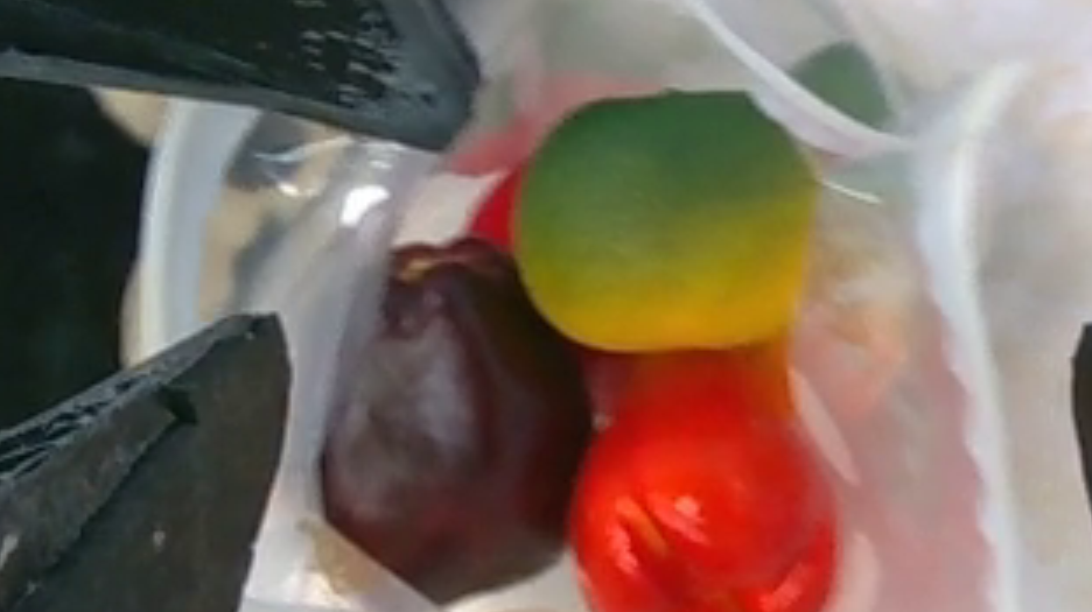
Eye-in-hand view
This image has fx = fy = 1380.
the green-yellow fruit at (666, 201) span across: 3 in.
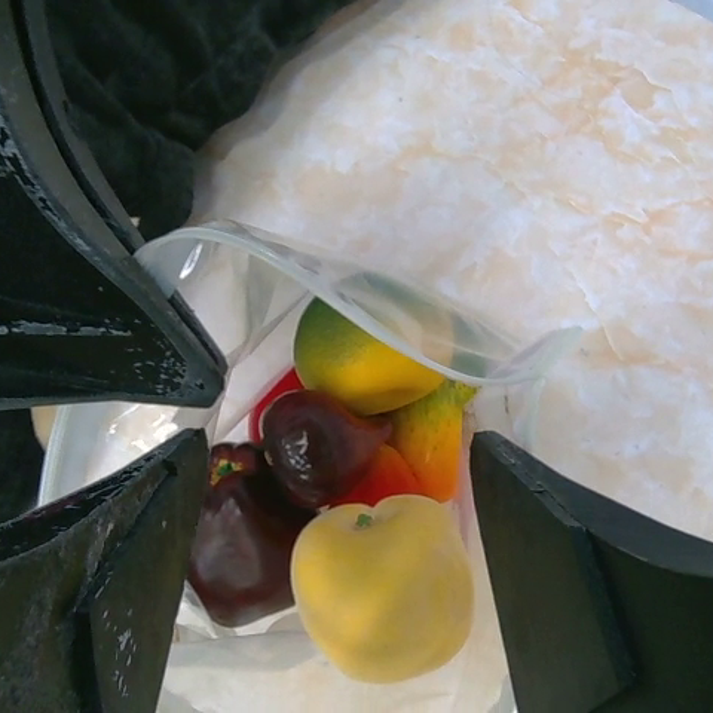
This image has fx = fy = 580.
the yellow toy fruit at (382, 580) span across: 2 in.
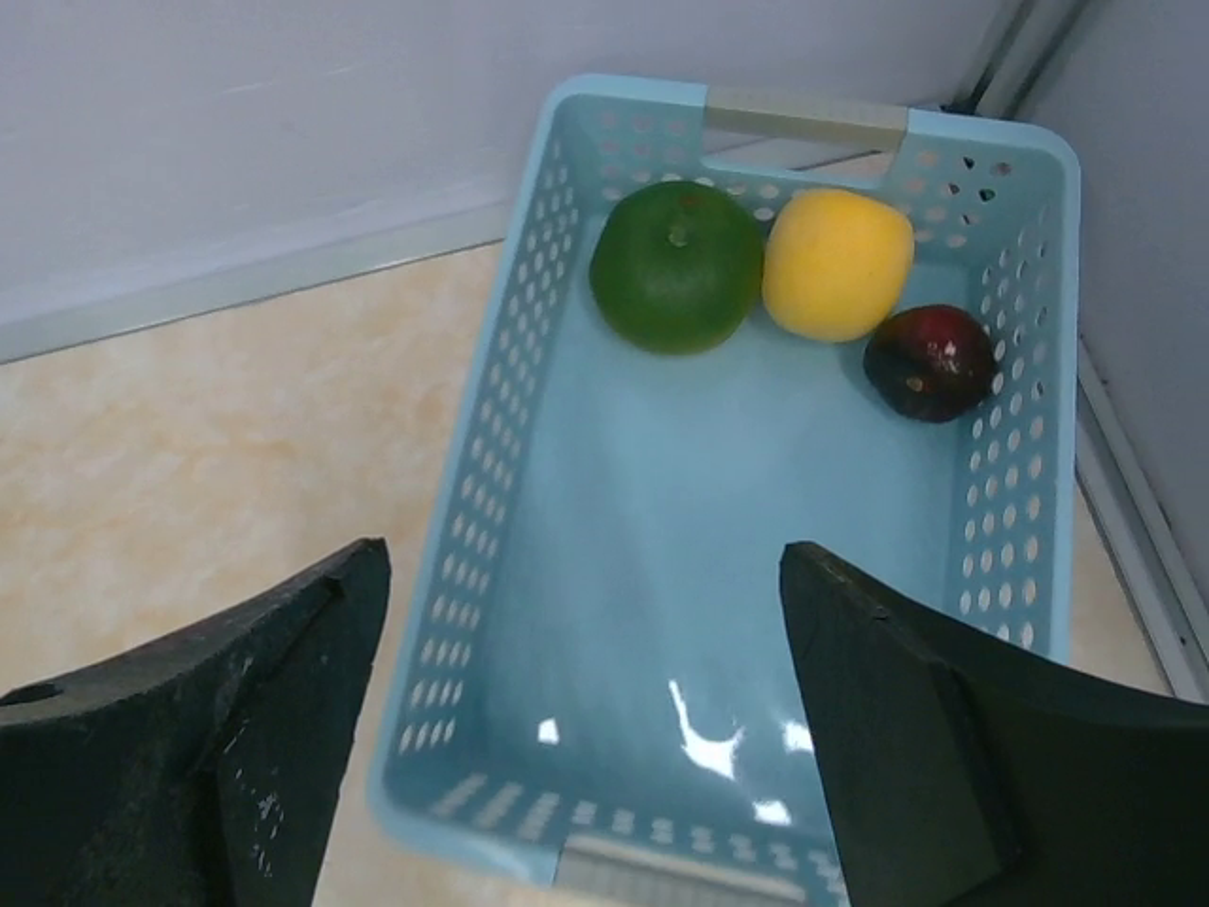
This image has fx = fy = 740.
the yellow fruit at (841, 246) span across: 2 in.
